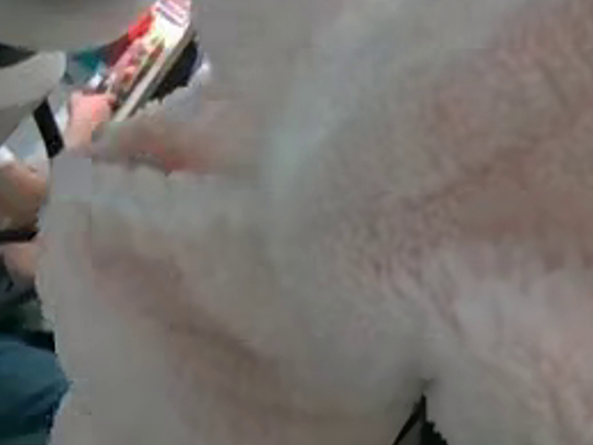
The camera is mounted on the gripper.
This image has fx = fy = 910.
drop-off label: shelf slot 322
Quick one: depth of the towel seen at column 481, row 326? 58mm or so.
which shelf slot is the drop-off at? slot 322
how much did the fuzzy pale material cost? i can't tell its price from a photo.
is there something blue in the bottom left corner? yes, there is
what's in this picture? a soft, pale, fuzzy material fills most of the view, with part of a person's hand and some colorful things blurred at the upper left.
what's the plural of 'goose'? geese
